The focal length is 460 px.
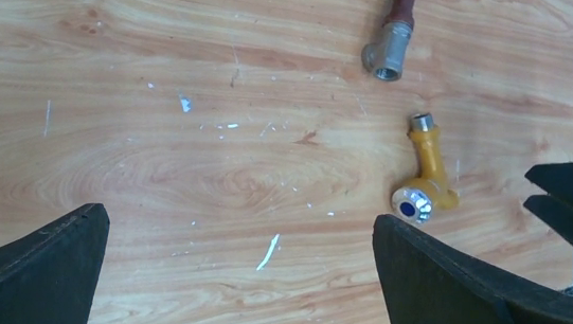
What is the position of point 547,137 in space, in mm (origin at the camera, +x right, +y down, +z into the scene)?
(346, -33, 644)

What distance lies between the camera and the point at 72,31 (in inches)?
10.81

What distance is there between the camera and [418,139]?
1.517 feet

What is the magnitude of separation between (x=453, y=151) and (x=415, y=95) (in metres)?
0.087

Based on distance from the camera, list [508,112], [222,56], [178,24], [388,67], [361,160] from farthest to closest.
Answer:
1. [508,112]
2. [361,160]
3. [388,67]
4. [222,56]
5. [178,24]

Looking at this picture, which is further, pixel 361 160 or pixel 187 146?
pixel 361 160

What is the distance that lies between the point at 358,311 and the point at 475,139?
245mm

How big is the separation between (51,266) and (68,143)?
195 mm

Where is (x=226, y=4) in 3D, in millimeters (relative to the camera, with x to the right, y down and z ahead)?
(-46, -118, 340)

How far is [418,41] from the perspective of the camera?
1.565 feet

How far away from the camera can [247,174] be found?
14.05 inches

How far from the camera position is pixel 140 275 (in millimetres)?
307

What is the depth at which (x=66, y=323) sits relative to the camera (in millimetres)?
111

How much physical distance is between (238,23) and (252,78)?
0.043 meters

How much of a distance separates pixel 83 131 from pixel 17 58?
5.7 centimetres

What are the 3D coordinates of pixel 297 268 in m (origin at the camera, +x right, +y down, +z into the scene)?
(0.008, 0.090, 0.390)

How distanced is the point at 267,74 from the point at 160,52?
9.0cm

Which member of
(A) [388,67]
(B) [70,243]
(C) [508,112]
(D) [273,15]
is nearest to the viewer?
(B) [70,243]

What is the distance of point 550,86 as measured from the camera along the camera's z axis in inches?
25.38

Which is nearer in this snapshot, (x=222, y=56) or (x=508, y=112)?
(x=222, y=56)

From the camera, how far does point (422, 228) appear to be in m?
0.489

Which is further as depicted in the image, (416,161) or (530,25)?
(530,25)

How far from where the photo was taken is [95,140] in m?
0.285
